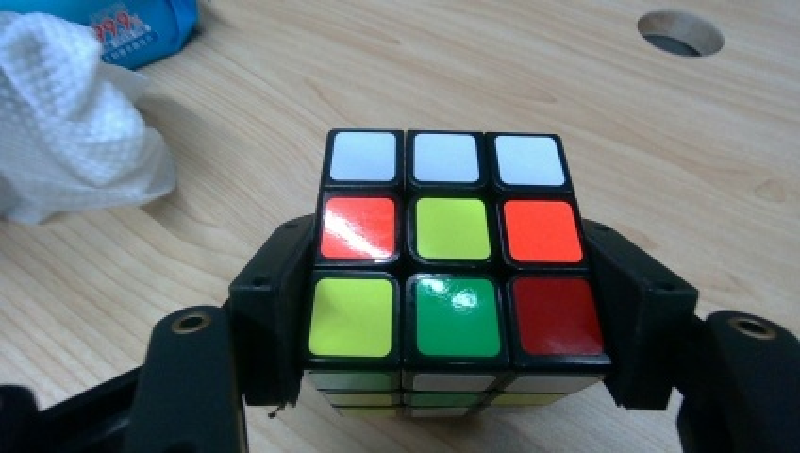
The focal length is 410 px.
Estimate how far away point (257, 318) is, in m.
0.06
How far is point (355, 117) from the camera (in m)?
0.21
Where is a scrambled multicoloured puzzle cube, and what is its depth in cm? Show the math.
Position in the image: (453, 325)
Endpoints: (312, 273), (589, 273)
Span in pixels = 589 - 312 = 277 px
Physical span ≈ 4.8 cm
Depth = focal length * physical span / span in pixels = 410 * 4.8 / 277 = 7.1 cm
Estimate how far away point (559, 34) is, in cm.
25.0
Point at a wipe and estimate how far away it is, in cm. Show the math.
Position in the image: (83, 157)
Endpoints: (87, 29), (87, 208)
Span in pixels = 208 - 29 = 179 px
Physical span ≈ 7.0 cm
Depth = focal length * physical span / span in pixels = 410 * 7.0 / 179 = 16.0 cm
